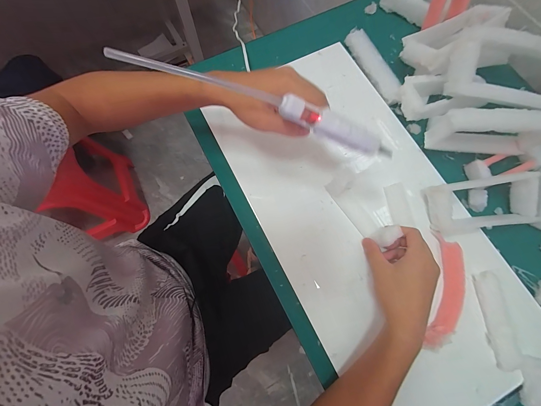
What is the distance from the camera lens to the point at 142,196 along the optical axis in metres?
1.201

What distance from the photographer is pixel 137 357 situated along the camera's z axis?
0.275 m

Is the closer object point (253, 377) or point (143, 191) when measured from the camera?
point (253, 377)

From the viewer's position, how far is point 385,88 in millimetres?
462

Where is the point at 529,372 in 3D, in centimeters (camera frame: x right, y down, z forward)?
(33.7, 22.1, 33.4)

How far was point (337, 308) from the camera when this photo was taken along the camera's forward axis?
0.366 meters

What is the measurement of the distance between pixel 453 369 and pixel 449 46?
1.543 feet

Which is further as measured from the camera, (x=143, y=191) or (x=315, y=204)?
(x=143, y=191)

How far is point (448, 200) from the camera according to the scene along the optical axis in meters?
0.360

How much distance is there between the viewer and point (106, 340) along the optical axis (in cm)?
23.6

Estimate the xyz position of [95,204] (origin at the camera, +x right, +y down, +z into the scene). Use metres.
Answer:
(-0.643, 0.007, 0.945)

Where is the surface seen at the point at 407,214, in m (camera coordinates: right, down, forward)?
(0.215, 0.018, 0.403)

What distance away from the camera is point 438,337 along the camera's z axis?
0.327 m

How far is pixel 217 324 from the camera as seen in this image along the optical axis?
1.613 feet

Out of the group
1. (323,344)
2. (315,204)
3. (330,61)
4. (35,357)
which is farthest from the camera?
(330,61)

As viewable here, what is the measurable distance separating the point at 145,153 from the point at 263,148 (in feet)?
3.429

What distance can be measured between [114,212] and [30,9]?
953 mm

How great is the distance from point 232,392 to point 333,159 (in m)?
1.034

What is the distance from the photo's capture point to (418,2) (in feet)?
1.669

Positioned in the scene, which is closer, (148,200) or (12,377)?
(12,377)

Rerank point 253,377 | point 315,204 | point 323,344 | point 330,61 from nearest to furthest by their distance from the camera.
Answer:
point 323,344 → point 315,204 → point 330,61 → point 253,377

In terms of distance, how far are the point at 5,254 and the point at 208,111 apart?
326 millimetres

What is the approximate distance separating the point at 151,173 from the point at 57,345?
1.148 meters
